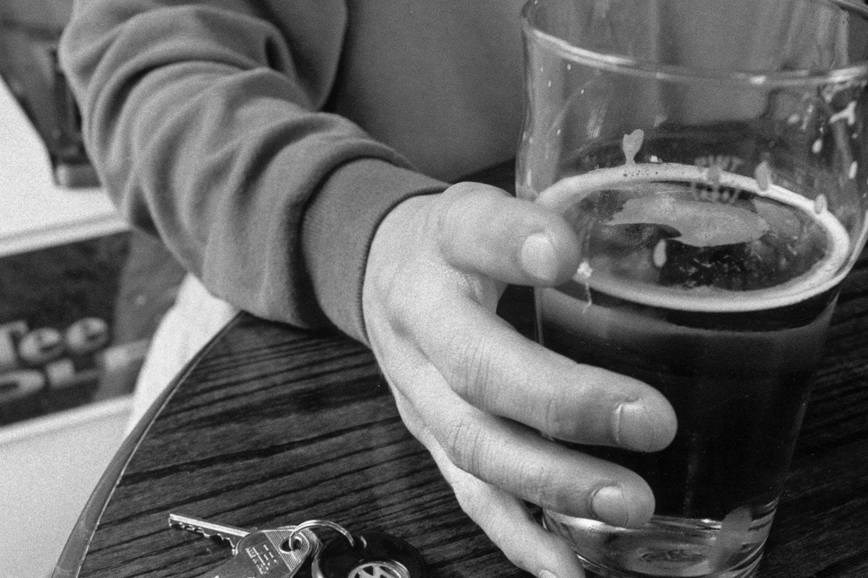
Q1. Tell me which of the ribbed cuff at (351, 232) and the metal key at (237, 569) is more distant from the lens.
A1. The ribbed cuff.

